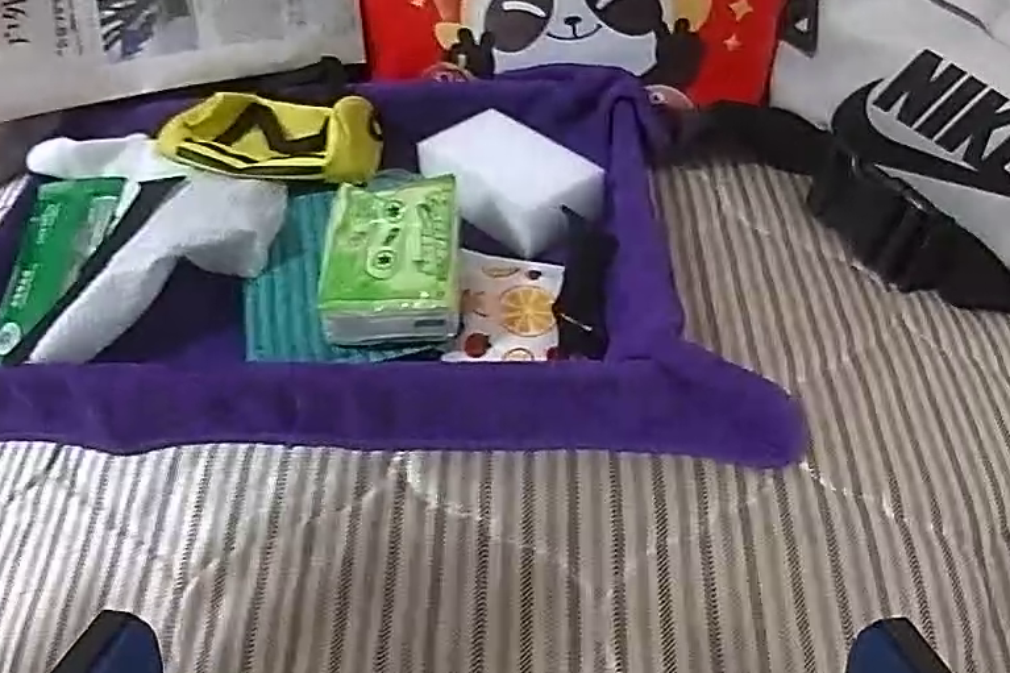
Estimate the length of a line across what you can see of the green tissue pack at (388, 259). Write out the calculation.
Physical span ≈ 5.3 cm
Endpoints: (323, 261), (458, 258)
Apparent span = √((458 - 323)² + (261 - 258)²) = 135 px
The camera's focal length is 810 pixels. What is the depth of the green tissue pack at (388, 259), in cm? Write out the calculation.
Distance from the camera = focal length × physical span / apparent span = 810 × 5.3 / 135 = 31.8 cm
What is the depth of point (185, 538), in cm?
28.6
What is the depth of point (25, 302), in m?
0.34
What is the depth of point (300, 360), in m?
0.32
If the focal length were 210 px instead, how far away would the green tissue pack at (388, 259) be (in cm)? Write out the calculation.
Distance from the camera = focal length × physical span / apparent span = 210 × 5.3 / 135 = 8.2 cm
